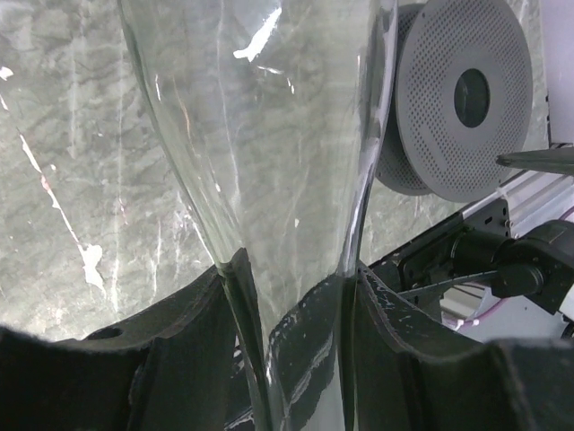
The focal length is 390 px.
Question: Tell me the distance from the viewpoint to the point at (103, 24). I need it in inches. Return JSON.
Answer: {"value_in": 10.5}

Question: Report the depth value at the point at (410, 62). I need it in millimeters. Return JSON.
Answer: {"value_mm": 309}

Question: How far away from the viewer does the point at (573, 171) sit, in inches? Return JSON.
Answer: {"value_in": 7.4}

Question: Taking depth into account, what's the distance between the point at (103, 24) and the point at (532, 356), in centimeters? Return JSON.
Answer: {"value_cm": 30.8}

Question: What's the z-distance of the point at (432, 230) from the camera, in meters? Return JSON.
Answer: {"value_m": 0.451}

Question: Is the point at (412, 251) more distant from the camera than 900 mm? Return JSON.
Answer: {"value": false}

